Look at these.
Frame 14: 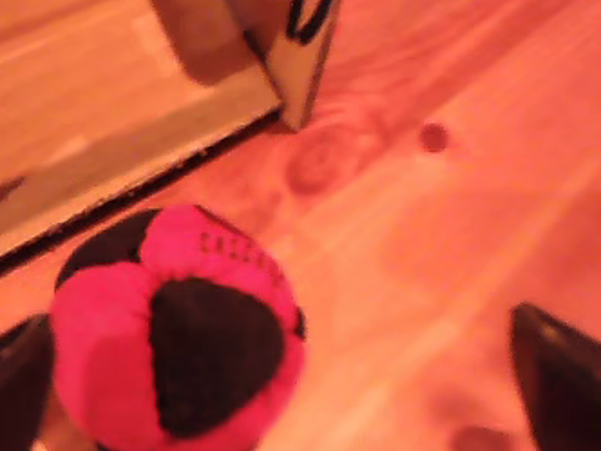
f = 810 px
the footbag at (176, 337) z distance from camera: 17 cm.
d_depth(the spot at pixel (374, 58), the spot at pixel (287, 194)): 4 cm.
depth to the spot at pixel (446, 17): 31 cm.
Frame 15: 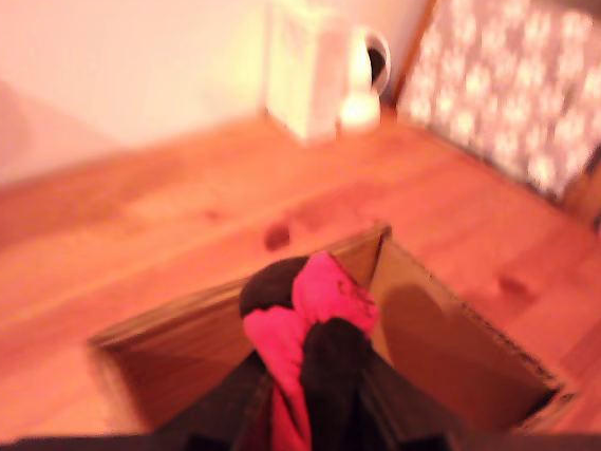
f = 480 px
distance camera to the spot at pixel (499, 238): 51 cm.
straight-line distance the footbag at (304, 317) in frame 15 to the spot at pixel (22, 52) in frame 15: 47 cm.
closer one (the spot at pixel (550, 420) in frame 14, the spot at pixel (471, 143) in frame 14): The spot at pixel (550, 420) in frame 14.
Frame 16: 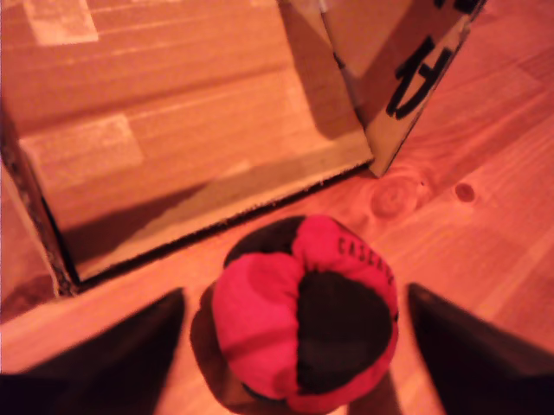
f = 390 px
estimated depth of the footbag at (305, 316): 10 cm.
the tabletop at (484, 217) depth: 19 cm.
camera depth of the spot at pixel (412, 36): 15 cm.
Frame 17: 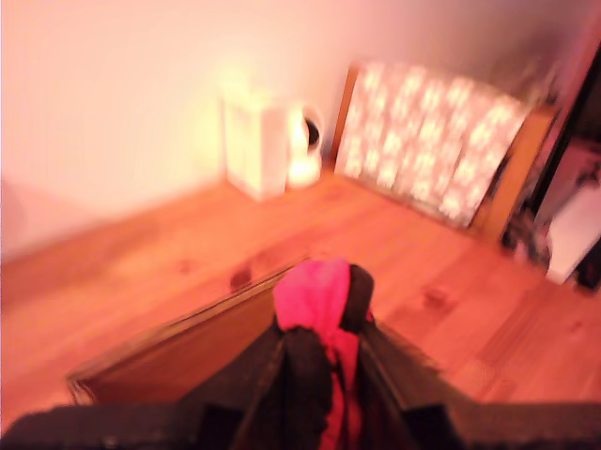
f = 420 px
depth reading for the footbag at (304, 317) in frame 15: 10 cm.
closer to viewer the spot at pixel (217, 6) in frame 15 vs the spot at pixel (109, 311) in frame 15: The spot at pixel (109, 311) in frame 15.
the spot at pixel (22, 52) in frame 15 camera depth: 44 cm.
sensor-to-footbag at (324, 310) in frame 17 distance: 11 cm.
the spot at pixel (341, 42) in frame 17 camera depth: 74 cm.
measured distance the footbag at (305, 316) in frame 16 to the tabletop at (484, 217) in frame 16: 13 cm.
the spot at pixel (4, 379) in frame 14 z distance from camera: 11 cm.
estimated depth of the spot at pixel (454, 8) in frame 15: 62 cm.
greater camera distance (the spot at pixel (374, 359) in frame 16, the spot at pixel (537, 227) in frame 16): The spot at pixel (537, 227) in frame 16.
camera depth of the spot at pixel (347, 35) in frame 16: 18 cm.
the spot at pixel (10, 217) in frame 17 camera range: 51 cm.
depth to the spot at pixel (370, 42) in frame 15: 61 cm.
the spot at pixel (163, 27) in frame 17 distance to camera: 53 cm.
